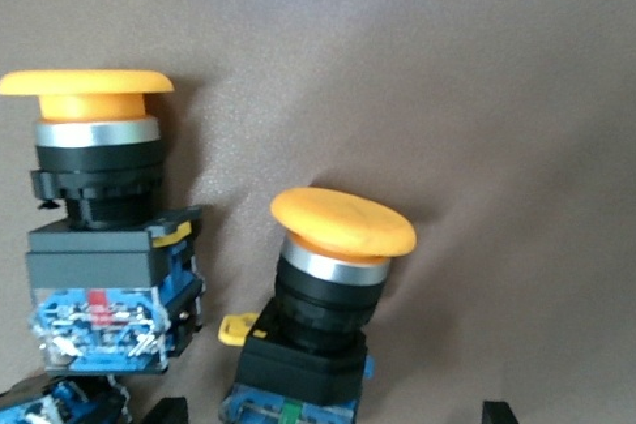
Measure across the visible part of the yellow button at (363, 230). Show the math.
Real size: about 3.7 cm
Endpoints: (273, 200), (413, 247)
Size in the image = sqrt((413 - 273)^2 + (247 - 200)^2) = 148 px
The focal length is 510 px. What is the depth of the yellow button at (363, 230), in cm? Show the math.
Depth = focal length * real size / size in the image = 510 * 3.7 / 148 = 12.8 cm
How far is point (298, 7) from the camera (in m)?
0.143
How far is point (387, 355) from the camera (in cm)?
16.2
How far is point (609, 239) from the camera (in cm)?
15.2
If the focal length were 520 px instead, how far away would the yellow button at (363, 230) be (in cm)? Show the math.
Depth = focal length * real size / size in the image = 520 * 3.7 / 148 = 13.0 cm
